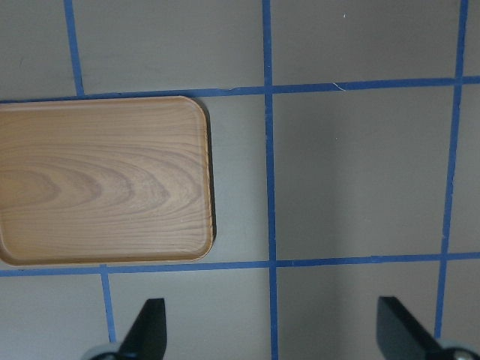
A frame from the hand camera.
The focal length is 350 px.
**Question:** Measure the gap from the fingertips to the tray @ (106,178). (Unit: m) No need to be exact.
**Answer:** 0.37

